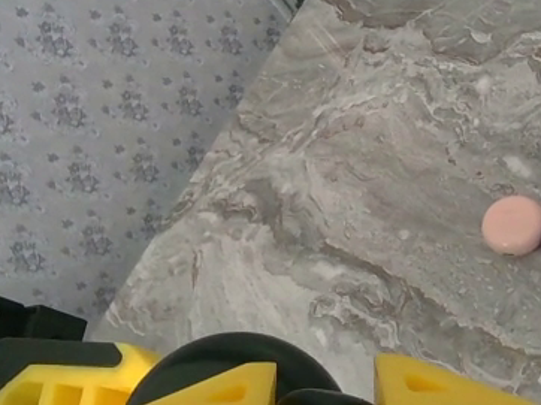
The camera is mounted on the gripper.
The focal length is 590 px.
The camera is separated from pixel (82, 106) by seventy-five centimetres.
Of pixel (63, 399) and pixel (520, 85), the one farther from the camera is pixel (520, 85).
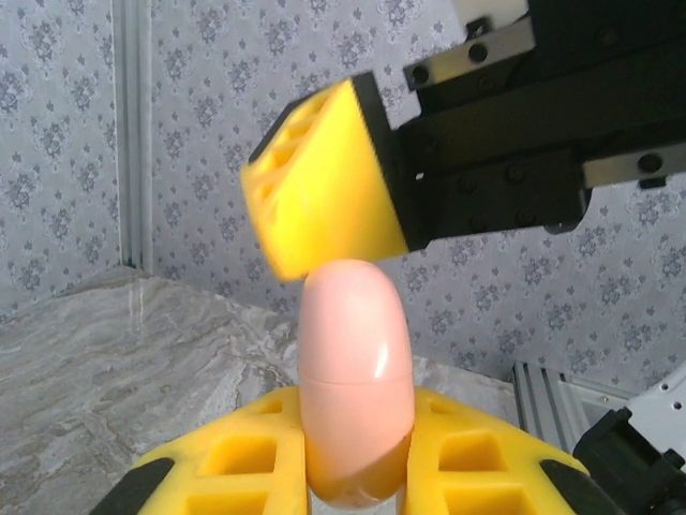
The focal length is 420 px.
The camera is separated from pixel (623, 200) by fifty-eight centimetres.
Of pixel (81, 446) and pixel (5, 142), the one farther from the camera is pixel (5, 142).
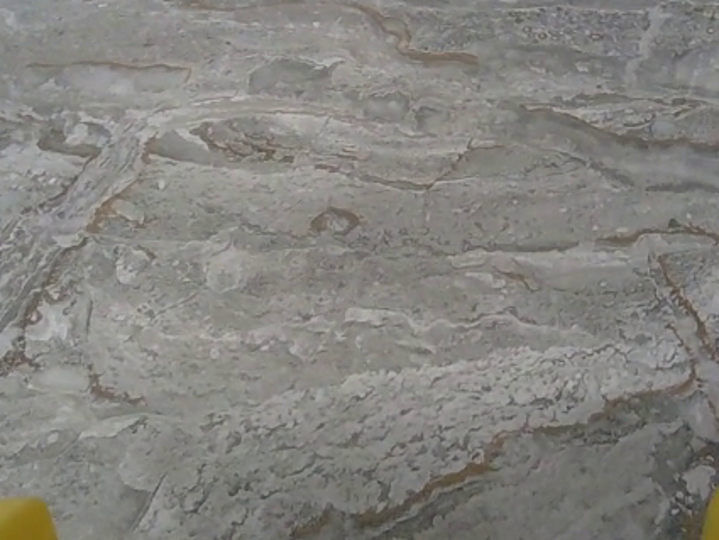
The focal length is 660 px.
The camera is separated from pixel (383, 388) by seventeen centimetres.
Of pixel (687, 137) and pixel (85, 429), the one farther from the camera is pixel (687, 137).
